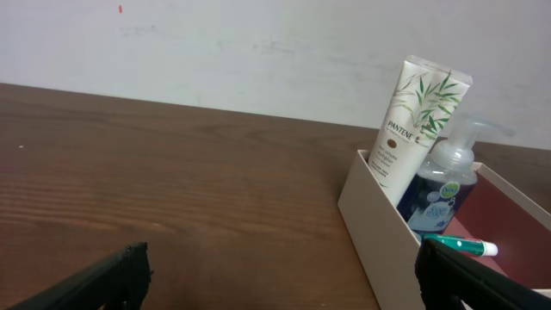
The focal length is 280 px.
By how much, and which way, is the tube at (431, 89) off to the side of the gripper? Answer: Right by 14.7 centimeters
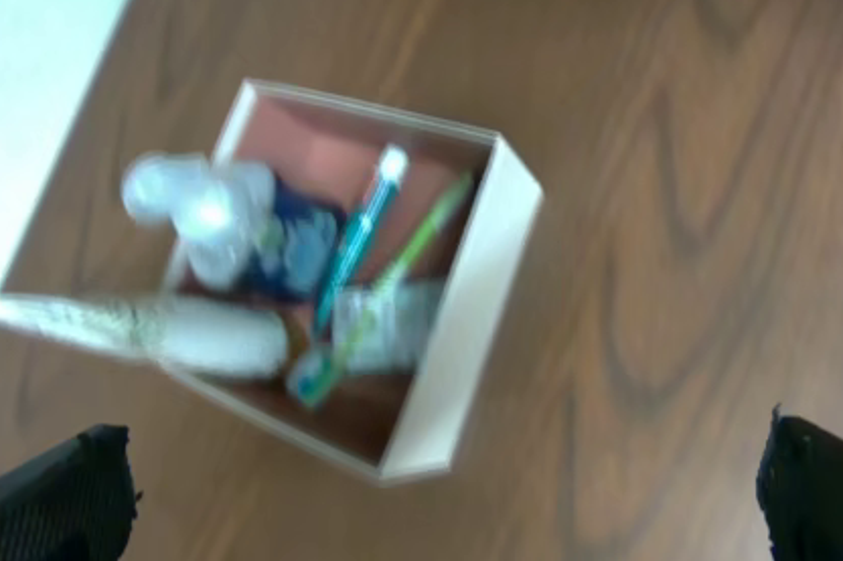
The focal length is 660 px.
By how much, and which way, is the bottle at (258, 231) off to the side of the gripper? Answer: Left by 10.4 centimeters
